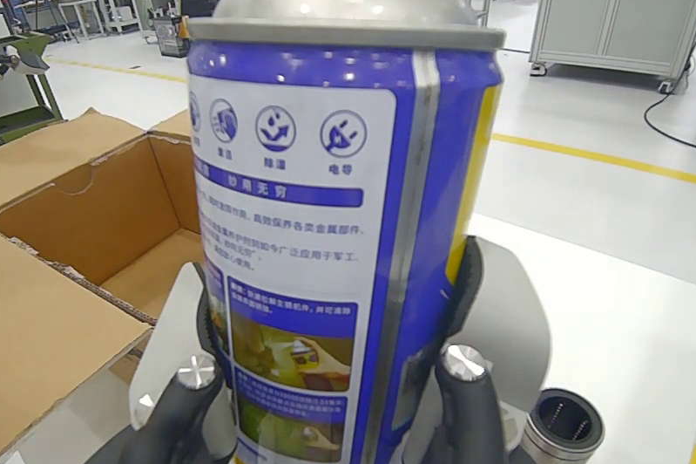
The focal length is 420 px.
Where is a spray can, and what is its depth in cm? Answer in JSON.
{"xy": [346, 81], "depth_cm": 6.4}
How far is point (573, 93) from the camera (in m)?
2.698
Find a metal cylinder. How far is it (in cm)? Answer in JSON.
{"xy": [577, 436], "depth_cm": 29.5}
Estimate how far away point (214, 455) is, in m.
0.096
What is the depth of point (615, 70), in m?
2.981
